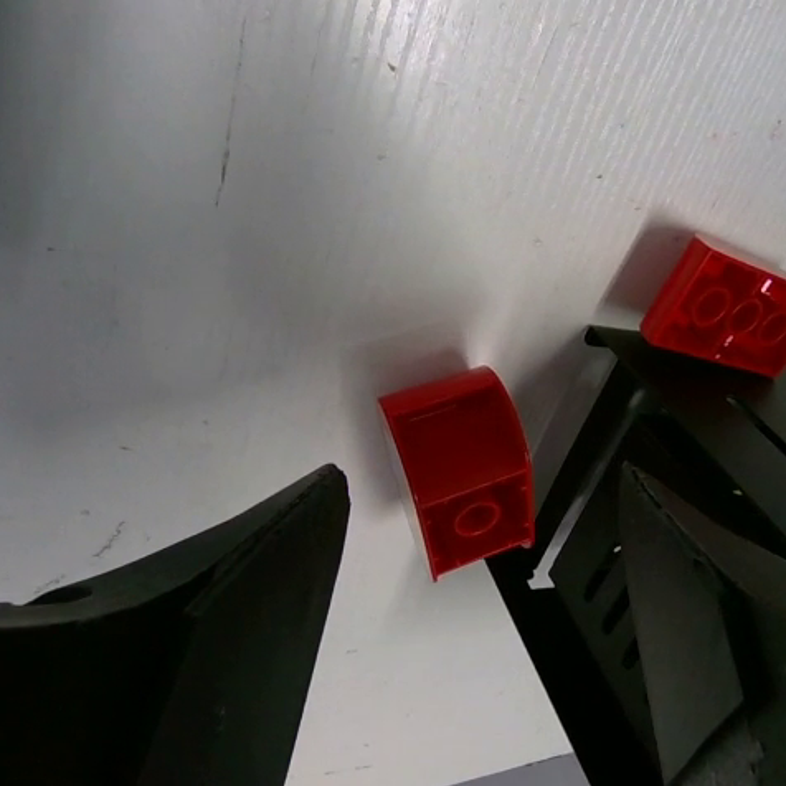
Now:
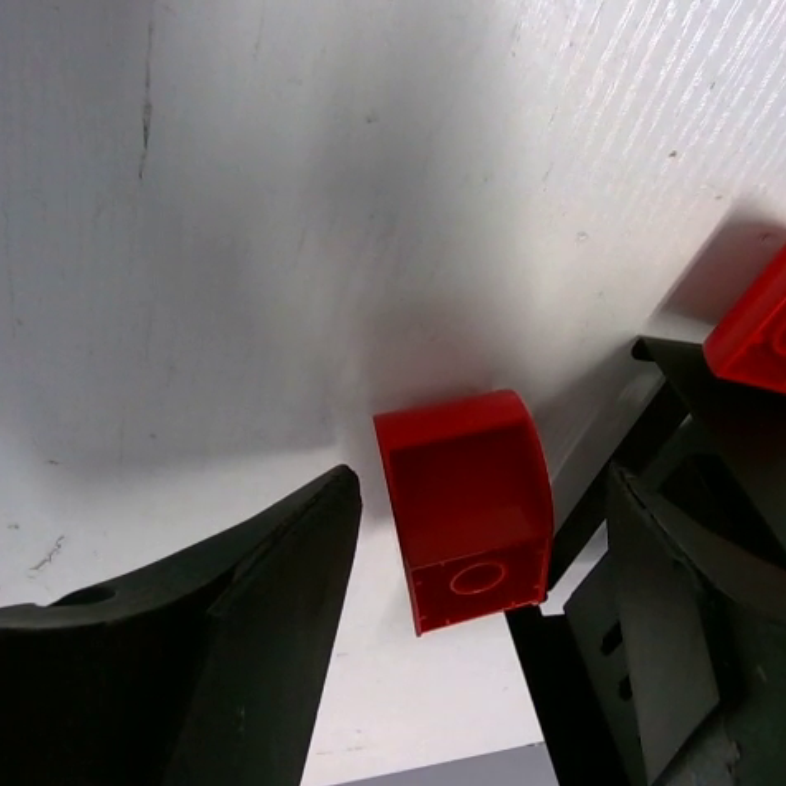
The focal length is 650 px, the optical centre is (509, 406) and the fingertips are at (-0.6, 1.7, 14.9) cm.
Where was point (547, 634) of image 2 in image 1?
[541, 608]
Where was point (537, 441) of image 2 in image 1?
[512, 403]
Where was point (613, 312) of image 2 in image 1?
[567, 305]
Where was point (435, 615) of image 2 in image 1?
[446, 556]
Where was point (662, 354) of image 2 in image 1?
[611, 338]
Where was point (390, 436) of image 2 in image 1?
[393, 407]
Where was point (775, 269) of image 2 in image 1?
[685, 259]
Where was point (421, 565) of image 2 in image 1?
[429, 502]
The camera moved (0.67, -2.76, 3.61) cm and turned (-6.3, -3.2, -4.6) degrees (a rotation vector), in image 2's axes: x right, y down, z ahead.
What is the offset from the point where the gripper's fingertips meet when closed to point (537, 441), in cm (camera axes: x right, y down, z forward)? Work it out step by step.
Match in image 1: (512, 403)
Lens distortion: small
Corrected for the turn = (512, 403) rotated by (6.3, 3.2, 4.6) degrees = (552, 333)
Disparity in y = 333 - 441 = -108 px
Pixels from centre = 333 - 406 = -73 px
Depth = (focal length * move down - pixels from centre * move ahead) / disparity = (650 * (-2.76) - (-73) * 3.61) / (-108) = (-1794 - (-263.53)) / (-108) = -1530.47 / (-108) = 14.2 cm
Right of the camera = (x - centre x) * depth / focal length = (537 - 509) * 14.2 / 650 = 0.6 cm
Down from the camera = (y - centre y) * depth / focal length = (441 - 406) * 14.2 / 650 = 0.8 cm
From the fingertips = (right, down, depth) - fingertips = (0.6, 0.8, 14.2) - (-0.6, 1.7, 14.9) = (1.2, -0.9, -0.7) cm
Between the fingers? maybe
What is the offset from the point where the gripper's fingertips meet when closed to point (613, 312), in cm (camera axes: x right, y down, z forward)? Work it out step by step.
Match in image 1: (567, 305)
Lens distortion: small
Corrected for the turn = (567, 305) rotated by (6.3, 3.2, 4.6) degrees = (617, 236)
Disparity in y = 236 - 312 = -76 px
Pixels from centre = 236 - 406 = -170 px
Depth = (focal length * move down - pixels from centre * move ahead) / disparity = (650 * (-2.76) - (-170) * 3.61) / (-76) = (-1794 - (-613.7)) / (-76) = -1180.3 / (-76) = 15.5 cm
Right of the camera = (x - centre x) * depth / focal length = (613 - 509) * 15.5 / 650 = 2.5 cm
Down from the camera = (y - centre y) * depth / focal length = (312 - 406) * 15.5 / 650 = -2.2 cm
From the fingertips = (right, down, depth) - fingertips = (2.5, -2.2, 15.5) - (-0.6, 1.7, 14.9) = (3.1, -3.9, 0.6) cm
Between the fingers? no
